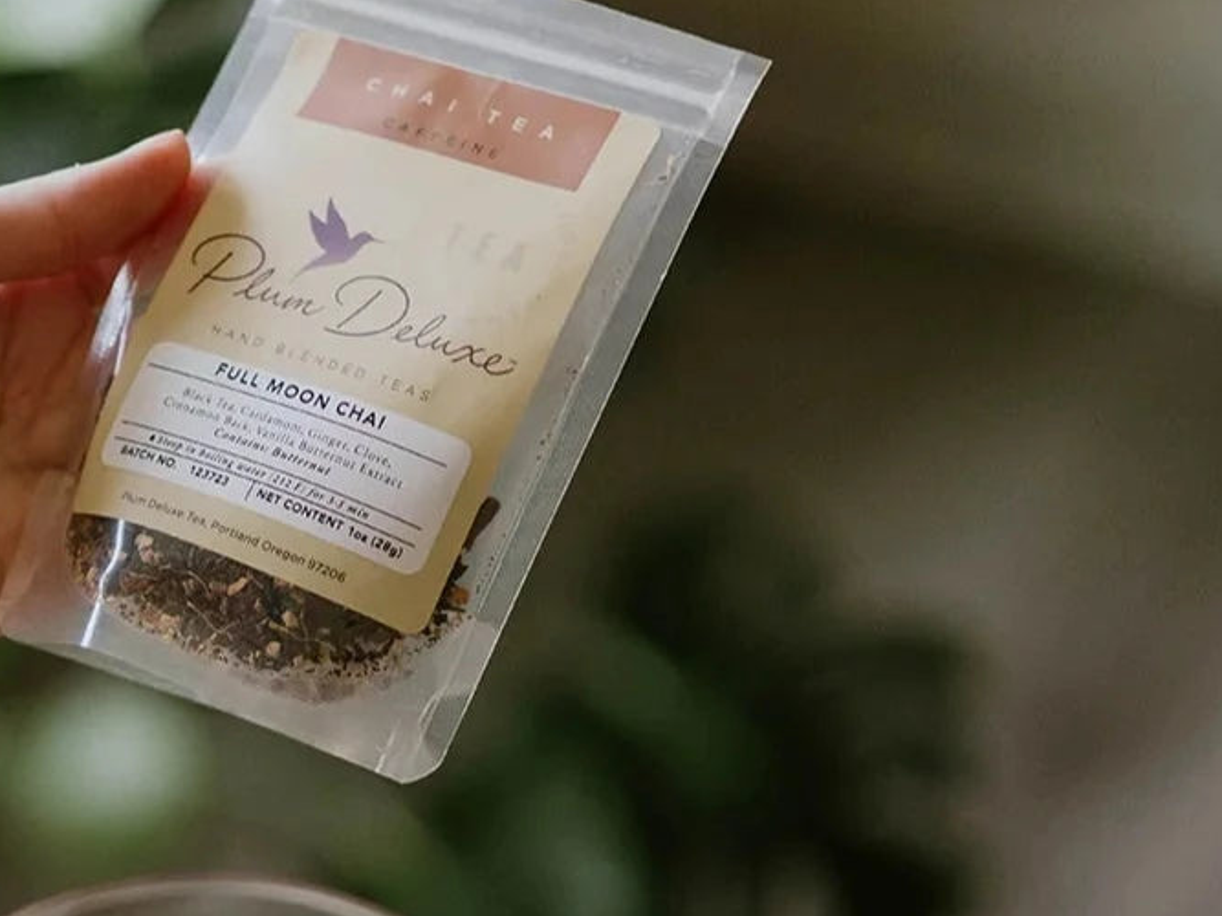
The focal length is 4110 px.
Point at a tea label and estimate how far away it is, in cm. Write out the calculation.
Location: (360, 321)
Edge pixels: (211, 550), (513, 83)
Size in pixels = √((513 − 211)² + (550 − 83)²) = 556 px
Actual size ≈ 8.6 cm
Depth = focal length × actual size ÷ size in pixels = 4110 × 8.6 ÷ 556 = 63.6 cm
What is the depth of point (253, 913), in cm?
61.8
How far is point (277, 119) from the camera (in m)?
0.653
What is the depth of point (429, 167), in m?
0.638
